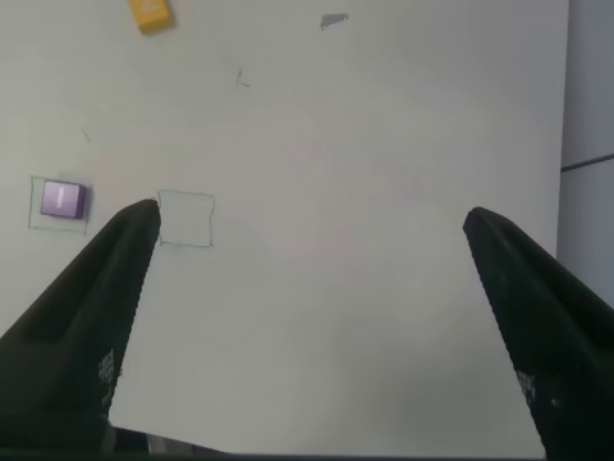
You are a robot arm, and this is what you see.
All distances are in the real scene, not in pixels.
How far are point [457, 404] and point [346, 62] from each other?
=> ~33.9 centimetres
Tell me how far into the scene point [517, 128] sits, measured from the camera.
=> ~42.0 centimetres
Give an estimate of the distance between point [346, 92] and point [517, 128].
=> ~17.4 centimetres
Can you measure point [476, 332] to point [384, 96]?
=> ~24.0 centimetres
